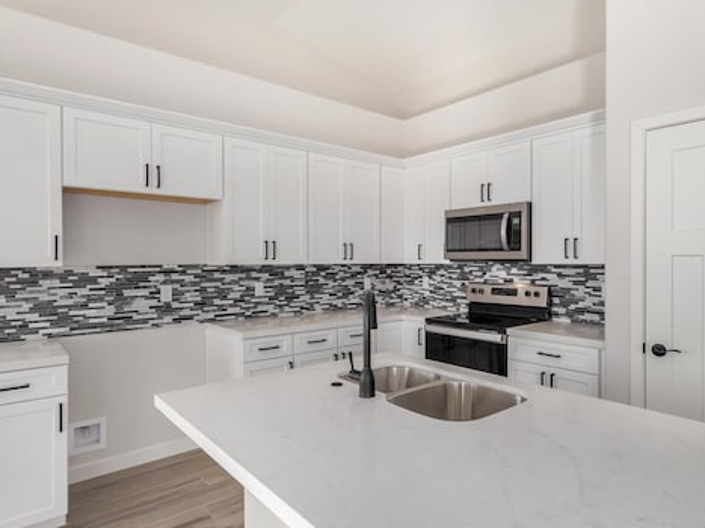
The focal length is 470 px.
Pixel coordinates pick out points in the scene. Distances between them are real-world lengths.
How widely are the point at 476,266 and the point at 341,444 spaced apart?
3194 millimetres

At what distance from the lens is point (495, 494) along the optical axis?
3.24 ft

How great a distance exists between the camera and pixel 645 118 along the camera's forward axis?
8.03ft

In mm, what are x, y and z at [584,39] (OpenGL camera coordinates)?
(1787, 1719, -3477)

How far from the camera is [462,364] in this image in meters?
3.57

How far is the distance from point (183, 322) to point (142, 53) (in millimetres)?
1975

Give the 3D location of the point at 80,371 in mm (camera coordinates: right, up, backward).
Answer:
(-1795, -715, -3222)

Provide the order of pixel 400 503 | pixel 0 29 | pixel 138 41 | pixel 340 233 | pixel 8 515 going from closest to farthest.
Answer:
1. pixel 400 503
2. pixel 8 515
3. pixel 0 29
4. pixel 138 41
5. pixel 340 233

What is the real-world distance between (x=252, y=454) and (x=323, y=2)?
3169 mm

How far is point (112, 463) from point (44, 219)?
171 cm

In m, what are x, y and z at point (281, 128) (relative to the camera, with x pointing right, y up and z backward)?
(-0.62, 1.20, -4.18)

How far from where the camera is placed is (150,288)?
11.4 feet

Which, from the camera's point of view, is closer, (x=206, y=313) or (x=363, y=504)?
(x=363, y=504)

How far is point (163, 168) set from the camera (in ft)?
10.4

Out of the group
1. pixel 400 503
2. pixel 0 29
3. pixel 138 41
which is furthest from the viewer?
pixel 138 41

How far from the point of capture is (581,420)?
1421mm

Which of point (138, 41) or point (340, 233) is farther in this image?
point (340, 233)

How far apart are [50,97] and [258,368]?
2.08 m

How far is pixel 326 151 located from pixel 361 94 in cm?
114

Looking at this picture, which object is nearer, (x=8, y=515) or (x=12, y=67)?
(x=8, y=515)

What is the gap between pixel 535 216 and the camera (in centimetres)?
347

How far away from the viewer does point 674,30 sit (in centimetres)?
232

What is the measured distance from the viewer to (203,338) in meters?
3.73
